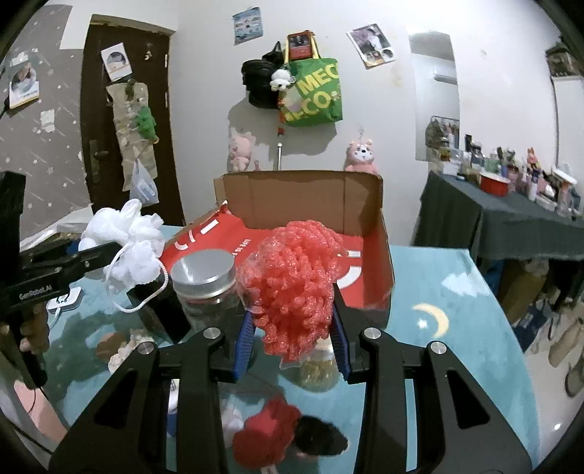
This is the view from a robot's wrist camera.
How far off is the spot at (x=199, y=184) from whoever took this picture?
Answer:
About 1.647 m from the camera.
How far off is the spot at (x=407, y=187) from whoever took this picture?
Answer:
About 1.214 m from the camera.
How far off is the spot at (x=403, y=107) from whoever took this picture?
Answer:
About 1.024 m from the camera.
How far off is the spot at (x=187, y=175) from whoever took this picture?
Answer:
About 1.647 m from the camera.
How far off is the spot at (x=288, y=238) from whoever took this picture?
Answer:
About 0.112 m from the camera.
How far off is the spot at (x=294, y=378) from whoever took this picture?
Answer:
About 0.197 m from the camera.
